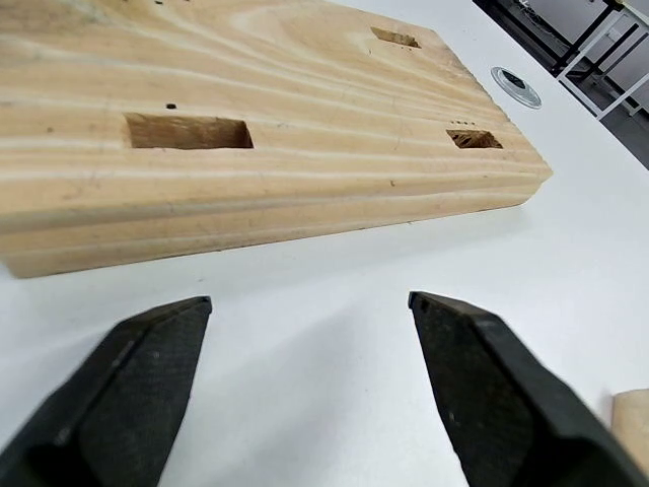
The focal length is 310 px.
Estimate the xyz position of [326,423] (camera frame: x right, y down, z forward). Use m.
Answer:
(0.002, 0.054, 0.107)

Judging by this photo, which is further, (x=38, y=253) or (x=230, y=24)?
(x=230, y=24)

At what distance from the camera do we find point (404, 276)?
0.497ft

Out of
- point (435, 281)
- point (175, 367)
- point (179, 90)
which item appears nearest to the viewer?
point (175, 367)

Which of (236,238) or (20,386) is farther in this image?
(236,238)

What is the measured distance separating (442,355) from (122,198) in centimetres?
9.6

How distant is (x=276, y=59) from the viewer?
0.141 metres

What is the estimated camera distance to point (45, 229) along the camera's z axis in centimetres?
8.3

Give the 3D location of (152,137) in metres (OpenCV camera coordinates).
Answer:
(-0.058, -0.045, 0.107)

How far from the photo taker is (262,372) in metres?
0.108

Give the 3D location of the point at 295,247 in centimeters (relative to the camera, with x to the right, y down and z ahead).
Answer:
(-1.1, -0.9, 13.8)

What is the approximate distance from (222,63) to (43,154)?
0.250ft

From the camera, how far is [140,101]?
0.332ft

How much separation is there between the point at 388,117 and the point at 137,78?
0.356 ft

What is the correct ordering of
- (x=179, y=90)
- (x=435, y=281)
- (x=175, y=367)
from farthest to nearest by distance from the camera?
(x=435, y=281) → (x=179, y=90) → (x=175, y=367)

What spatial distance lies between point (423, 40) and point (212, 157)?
0.214m

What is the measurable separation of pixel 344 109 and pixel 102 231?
0.111 m

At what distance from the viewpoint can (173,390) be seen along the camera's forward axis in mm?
77

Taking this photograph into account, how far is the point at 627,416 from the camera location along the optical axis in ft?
0.486

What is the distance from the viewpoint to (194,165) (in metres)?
0.097

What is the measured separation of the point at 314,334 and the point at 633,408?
0.541 ft

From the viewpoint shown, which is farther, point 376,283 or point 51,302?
point 376,283

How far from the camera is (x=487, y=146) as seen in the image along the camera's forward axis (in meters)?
0.192
